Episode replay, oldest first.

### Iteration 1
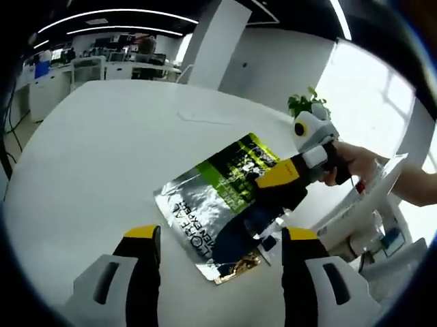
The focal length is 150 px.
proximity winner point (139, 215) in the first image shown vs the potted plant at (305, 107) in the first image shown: Point (139, 215) in the first image shown.

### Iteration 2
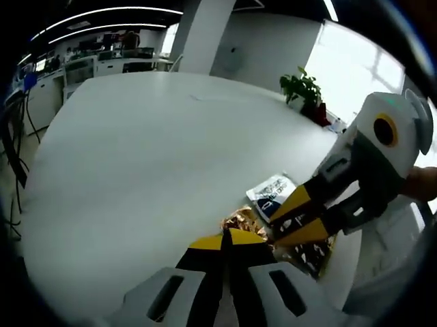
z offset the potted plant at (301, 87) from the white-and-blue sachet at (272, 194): 64.0 cm.
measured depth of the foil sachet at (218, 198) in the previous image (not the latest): 15.0 cm.
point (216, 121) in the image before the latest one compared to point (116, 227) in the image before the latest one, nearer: Point (116, 227) in the image before the latest one.
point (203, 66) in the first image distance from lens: 224.8 cm.
